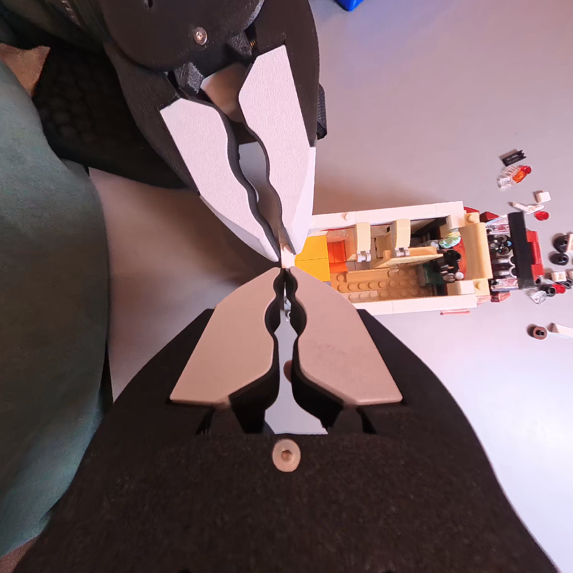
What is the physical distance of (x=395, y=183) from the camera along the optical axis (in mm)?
216

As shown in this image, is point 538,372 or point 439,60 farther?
point 439,60

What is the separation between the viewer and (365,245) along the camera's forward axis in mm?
149

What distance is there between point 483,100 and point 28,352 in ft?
1.32

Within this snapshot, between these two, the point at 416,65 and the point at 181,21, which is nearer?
the point at 181,21

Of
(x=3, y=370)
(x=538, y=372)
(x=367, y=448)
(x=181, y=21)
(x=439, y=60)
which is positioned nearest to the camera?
(x=367, y=448)

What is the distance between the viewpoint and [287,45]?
0.10 meters

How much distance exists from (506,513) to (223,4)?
179 millimetres

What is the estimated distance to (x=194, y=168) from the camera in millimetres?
124

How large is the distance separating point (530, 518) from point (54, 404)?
37.1 centimetres

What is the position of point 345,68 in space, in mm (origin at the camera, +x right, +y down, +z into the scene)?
(55, -204, 225)

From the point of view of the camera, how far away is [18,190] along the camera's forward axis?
15.9 centimetres

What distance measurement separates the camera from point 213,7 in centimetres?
9.8

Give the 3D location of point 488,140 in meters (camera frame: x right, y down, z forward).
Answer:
(0.181, -0.131, 0.215)

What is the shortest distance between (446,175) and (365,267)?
0.12 meters

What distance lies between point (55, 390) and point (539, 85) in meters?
0.46

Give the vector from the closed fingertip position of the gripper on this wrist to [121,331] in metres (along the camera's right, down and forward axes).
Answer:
(-0.148, 0.049, 0.073)

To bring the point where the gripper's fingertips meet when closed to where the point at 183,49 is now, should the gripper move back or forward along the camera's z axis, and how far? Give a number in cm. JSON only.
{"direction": "back", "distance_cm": 4.1}

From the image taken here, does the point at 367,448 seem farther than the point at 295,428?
No

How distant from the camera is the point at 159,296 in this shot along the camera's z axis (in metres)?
0.22

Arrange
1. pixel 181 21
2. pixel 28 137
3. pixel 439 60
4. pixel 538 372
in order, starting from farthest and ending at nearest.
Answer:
pixel 439 60 → pixel 538 372 → pixel 28 137 → pixel 181 21

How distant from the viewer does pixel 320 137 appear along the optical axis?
159 mm

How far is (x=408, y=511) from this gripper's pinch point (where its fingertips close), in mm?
115

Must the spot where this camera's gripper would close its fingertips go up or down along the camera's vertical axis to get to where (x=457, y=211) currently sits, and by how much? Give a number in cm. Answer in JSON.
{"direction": "up", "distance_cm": 3.7}

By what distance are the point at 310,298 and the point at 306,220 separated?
5.2cm

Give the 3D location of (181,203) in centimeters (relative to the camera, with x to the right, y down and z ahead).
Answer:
(-9.7, -7.8, 22.3)

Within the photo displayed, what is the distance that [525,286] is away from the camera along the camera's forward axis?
15.0cm
